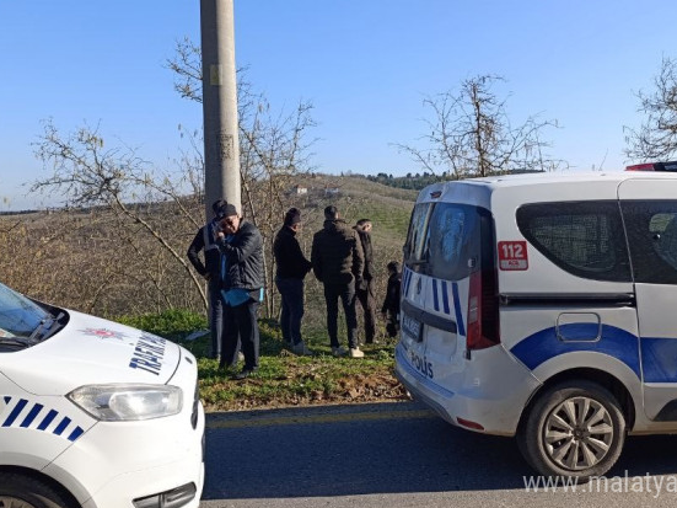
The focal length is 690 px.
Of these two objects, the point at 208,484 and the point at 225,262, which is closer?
the point at 208,484

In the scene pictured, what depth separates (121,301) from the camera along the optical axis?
47.6ft

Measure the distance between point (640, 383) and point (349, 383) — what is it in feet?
9.03

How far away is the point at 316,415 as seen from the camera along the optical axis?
223 inches

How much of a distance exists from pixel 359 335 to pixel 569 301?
875cm

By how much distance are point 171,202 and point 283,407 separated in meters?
7.65

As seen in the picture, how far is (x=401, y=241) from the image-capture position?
13803 millimetres

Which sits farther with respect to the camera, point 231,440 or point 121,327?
point 231,440

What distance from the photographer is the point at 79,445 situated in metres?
2.93

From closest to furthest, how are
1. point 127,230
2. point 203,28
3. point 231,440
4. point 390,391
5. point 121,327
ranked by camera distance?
point 121,327, point 231,440, point 390,391, point 203,28, point 127,230

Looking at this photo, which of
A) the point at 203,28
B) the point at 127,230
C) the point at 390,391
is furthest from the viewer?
the point at 127,230

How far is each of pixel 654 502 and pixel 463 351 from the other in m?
1.35

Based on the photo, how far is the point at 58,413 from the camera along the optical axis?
9.65 ft

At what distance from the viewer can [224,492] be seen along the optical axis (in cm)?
417

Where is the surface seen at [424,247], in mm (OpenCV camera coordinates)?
(623, -45, 5037)

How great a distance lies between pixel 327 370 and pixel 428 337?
7.47 ft

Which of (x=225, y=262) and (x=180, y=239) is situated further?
(x=180, y=239)

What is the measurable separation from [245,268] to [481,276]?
117 inches

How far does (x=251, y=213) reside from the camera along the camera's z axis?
12.4 m

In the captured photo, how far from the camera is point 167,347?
4.04m

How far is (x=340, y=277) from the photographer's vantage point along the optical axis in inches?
331

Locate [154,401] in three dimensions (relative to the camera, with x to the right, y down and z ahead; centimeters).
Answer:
(-88, 70, 324)

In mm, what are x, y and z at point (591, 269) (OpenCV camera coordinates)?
(1557, 98, 4309)
